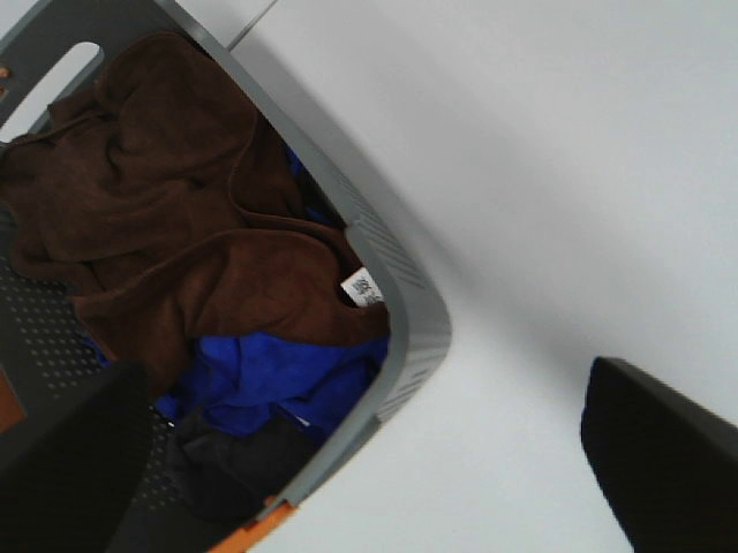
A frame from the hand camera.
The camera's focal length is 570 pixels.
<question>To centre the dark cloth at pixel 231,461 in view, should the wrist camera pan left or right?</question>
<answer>Left</answer>
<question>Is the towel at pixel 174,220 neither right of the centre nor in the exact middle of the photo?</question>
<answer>Yes</answer>
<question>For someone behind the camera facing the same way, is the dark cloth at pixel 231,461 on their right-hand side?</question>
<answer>No</answer>
